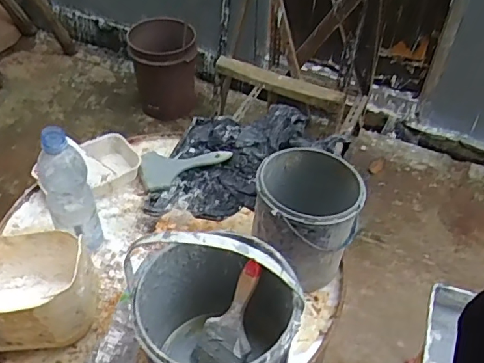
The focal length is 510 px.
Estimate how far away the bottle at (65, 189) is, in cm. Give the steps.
Edges: (58, 126), (89, 250)
Physical size ≈ 18.6 cm
Size in the image = √((89 − 58)² + (250 − 126)²) = 128 px
Depth = focal length × physical size ÷ size in the image = 510 × 18.6 ÷ 128 = 74.1 cm
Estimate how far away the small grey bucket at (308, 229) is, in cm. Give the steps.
Edges: (307, 147), (307, 293)
Physical size ≈ 21.9 cm
Size in the image = 293 − 147 = 146 px
Depth = focal length × physical size ÷ size in the image = 510 × 21.9 ÷ 146 = 76.5 cm
